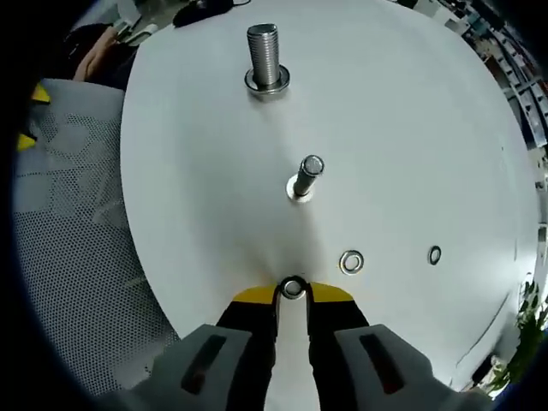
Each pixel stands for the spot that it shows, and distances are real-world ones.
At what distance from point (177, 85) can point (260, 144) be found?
0.420 feet

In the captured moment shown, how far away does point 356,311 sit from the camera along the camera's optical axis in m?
0.065

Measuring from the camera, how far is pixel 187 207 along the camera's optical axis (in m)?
0.127

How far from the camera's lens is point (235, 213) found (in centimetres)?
12.7

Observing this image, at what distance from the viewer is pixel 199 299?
0.402ft

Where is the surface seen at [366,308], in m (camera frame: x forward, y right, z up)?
(0.124, 0.069, -0.087)

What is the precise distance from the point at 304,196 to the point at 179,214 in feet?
0.324

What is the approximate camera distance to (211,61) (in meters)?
0.139

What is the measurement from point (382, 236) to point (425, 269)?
6.7 cm

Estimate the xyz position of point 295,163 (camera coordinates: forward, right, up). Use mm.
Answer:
(130, 8, 31)

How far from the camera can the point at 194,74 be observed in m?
0.138

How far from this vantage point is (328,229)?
12.7 centimetres

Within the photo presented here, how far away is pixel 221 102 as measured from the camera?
0.134m

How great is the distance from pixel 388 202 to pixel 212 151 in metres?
0.146
